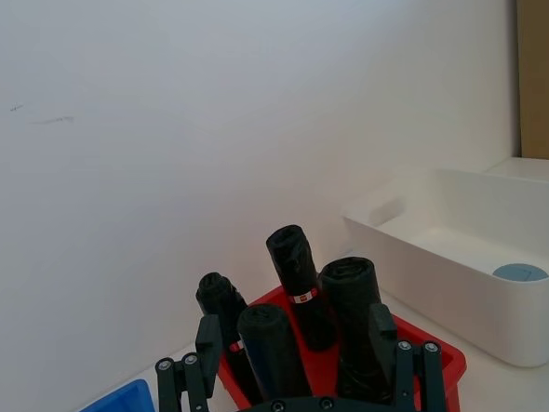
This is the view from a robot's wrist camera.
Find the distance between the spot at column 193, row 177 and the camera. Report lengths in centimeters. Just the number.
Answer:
50.0
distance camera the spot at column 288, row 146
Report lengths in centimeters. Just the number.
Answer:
56.2
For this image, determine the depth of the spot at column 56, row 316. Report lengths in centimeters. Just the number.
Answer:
45.0
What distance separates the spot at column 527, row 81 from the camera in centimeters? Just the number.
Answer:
75.6
